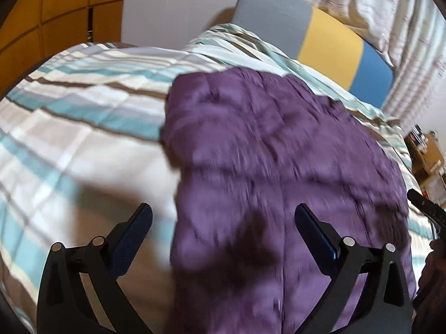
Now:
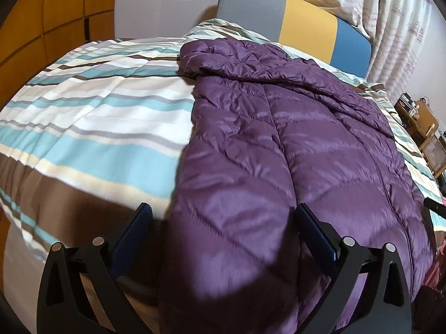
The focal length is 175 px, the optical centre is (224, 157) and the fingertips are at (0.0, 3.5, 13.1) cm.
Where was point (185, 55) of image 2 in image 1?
[172, 109]
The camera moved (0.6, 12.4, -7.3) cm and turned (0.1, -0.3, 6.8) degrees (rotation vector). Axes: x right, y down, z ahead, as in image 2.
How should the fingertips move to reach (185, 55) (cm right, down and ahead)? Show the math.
Match in image 1: (172, 109)
Lens distortion: too large to triangulate
Estimated depth ≈ 25.3 cm
Right of the camera ≈ -6.7 cm
Down from the camera ≈ -17.4 cm
From the fingertips = (right, down, depth) - fingertips = (-6.7, -17.4, 25.3) - (0.0, 3.5, 13.1) = (-6.7, -20.9, 12.2) cm
Would closing now pinch that exact spot? no
